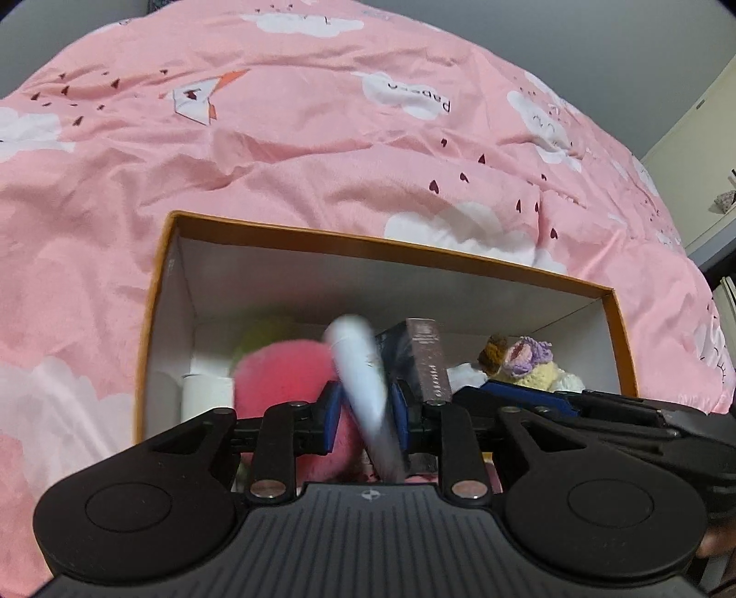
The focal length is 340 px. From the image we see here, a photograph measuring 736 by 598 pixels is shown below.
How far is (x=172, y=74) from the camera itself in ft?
0.994

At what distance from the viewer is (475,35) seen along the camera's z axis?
50.56 inches

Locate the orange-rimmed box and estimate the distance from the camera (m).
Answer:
(162,295), 0.113 m

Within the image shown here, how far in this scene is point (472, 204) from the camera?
0.306 meters

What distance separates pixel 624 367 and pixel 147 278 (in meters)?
0.350

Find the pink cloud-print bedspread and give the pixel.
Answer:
(322, 152)

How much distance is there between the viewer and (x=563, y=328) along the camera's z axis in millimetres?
267

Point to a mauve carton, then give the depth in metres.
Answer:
(426, 359), 0.178 metres

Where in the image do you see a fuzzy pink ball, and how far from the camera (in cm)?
(285, 373), 16.1 cm

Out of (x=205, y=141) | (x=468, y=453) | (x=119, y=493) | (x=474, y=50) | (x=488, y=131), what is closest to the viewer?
(x=119, y=493)

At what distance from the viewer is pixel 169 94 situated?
0.285 meters

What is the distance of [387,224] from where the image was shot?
0.278 m

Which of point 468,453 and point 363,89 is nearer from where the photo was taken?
point 468,453

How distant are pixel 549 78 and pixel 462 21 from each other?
0.595 metres

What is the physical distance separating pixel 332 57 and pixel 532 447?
21.89 inches

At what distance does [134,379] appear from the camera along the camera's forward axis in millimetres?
171

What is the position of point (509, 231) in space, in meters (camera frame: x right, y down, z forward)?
(0.147, -0.079, 0.334)

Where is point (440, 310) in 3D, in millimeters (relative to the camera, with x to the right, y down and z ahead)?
(46, 2, 221)

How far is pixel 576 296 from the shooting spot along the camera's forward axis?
0.221 meters

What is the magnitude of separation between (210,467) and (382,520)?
40 mm

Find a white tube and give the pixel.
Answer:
[359,368]

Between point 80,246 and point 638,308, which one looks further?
point 638,308
